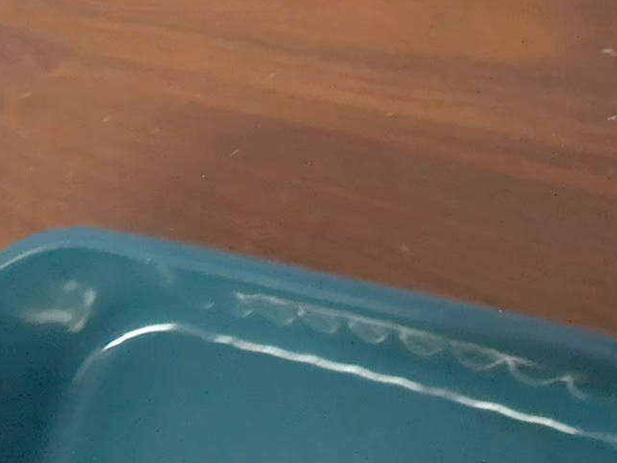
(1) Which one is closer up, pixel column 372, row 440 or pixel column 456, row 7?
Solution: pixel column 372, row 440
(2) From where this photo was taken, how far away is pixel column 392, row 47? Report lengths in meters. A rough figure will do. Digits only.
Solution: 0.26
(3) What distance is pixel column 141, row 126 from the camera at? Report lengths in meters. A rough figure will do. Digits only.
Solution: 0.27
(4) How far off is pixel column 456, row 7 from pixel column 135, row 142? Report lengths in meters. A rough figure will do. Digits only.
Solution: 0.14
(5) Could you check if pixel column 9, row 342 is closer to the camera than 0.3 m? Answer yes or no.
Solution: Yes.
